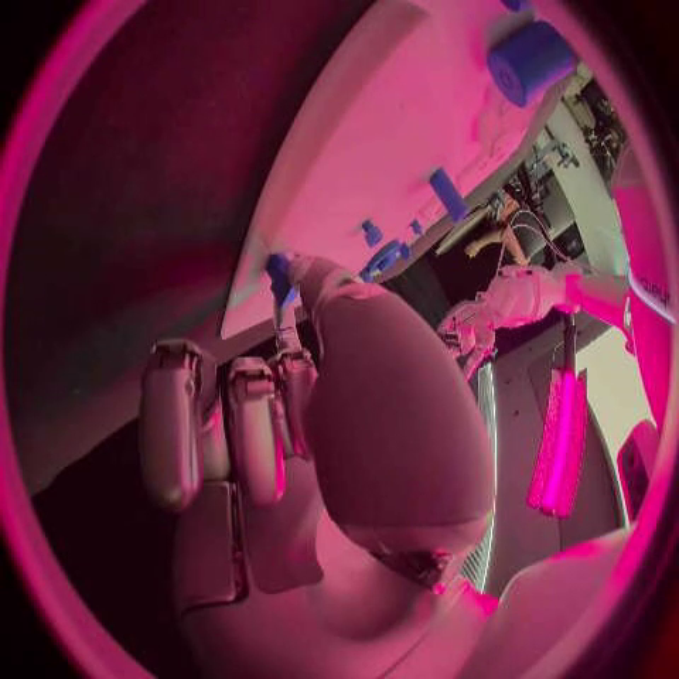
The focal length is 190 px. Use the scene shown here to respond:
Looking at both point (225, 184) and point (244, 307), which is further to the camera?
point (244, 307)

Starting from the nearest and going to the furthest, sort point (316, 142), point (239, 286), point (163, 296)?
point (316, 142) → point (163, 296) → point (239, 286)

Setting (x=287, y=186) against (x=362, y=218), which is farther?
(x=362, y=218)

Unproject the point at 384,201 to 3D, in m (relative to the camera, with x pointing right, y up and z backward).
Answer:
(0.037, 0.082, -0.126)

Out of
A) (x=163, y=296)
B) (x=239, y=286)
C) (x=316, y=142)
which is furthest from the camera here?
(x=239, y=286)

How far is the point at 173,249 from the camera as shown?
0.070 metres

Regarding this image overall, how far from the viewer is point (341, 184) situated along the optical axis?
85 millimetres

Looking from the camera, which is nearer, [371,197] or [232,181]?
[232,181]

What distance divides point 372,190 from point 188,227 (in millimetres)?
103

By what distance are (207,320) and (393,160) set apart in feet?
0.541

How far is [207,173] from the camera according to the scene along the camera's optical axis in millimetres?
55

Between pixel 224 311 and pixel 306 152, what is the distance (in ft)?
0.414

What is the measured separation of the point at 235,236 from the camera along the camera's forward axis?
0.094m

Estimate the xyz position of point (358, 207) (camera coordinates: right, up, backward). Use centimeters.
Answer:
(1.6, 6.9, -11.3)

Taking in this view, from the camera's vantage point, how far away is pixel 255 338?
0.276m

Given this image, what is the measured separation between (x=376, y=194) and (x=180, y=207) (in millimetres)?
112

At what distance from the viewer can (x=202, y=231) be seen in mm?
76

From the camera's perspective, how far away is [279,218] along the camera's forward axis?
8.7cm

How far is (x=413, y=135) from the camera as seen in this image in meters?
0.073

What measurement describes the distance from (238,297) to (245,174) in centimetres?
8.4

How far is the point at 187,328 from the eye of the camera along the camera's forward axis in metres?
0.129

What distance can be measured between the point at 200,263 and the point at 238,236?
0.026 meters

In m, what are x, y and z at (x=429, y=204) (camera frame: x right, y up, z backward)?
(0.124, 0.141, -0.208)
